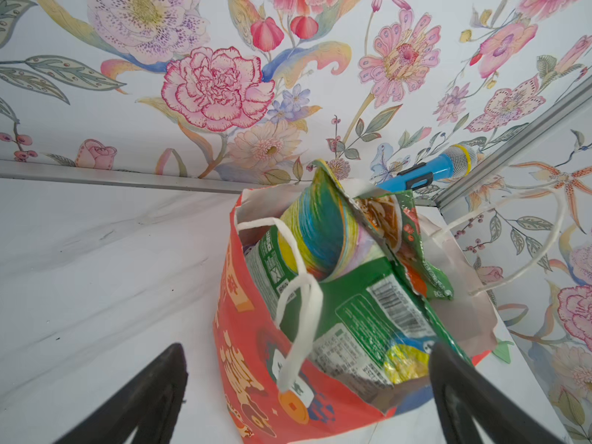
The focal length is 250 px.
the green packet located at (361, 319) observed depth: 14.1 cm
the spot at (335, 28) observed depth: 34.7 cm
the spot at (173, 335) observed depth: 33.4 cm
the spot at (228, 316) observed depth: 20.0 cm
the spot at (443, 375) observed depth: 8.5 cm
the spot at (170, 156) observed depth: 44.5 cm
